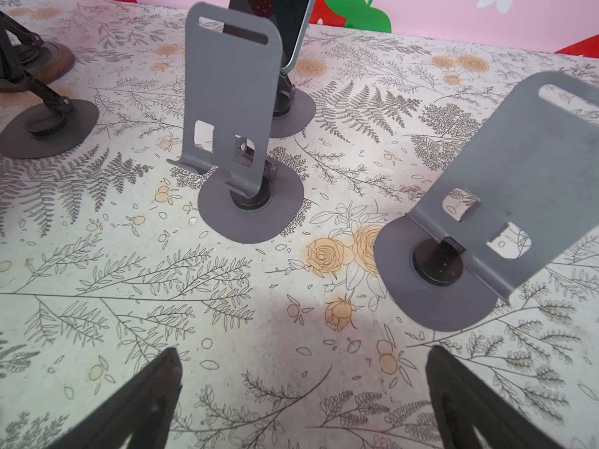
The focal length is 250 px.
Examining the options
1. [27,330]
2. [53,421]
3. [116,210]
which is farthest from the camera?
[116,210]

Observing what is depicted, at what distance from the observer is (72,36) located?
0.339m

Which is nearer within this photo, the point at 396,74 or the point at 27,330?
the point at 27,330

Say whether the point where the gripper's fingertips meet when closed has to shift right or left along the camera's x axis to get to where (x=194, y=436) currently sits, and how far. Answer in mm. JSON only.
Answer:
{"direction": "left", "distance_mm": 55}

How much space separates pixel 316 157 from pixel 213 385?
18.2 cm

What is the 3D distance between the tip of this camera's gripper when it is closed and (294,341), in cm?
6.5

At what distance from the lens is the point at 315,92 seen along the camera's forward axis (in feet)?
0.937

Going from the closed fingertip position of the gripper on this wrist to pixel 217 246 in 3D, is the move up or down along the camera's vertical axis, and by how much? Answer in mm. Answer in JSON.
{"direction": "up", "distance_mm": 33}

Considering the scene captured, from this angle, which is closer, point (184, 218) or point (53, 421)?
point (53, 421)

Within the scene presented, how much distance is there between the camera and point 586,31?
0.347m

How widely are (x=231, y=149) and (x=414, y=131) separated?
7.71 inches

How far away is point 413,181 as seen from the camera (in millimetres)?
222

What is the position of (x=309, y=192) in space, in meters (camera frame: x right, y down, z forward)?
(0.008, -0.025, 0.214)

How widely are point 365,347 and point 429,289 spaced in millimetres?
59

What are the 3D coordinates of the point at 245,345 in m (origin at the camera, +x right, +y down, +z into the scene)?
(-0.033, 0.069, 0.156)

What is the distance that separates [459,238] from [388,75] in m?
0.254

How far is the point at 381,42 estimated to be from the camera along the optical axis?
0.347m

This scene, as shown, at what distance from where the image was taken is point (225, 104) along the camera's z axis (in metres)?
0.141

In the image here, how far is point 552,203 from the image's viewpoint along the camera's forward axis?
107 mm

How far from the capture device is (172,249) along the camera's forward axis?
0.187 metres

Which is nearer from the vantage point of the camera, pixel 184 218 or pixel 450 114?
pixel 184 218

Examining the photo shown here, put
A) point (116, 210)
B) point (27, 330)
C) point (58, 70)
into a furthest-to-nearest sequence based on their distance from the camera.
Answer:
1. point (58, 70)
2. point (116, 210)
3. point (27, 330)

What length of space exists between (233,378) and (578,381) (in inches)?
7.98

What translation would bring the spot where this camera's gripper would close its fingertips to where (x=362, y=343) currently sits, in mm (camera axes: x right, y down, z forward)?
(39, 21, 62)

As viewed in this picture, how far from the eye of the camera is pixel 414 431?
136 millimetres

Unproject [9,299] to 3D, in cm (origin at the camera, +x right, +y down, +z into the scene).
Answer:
(-18.8, 4.6, 16.8)

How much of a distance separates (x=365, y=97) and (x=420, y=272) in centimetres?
19.7
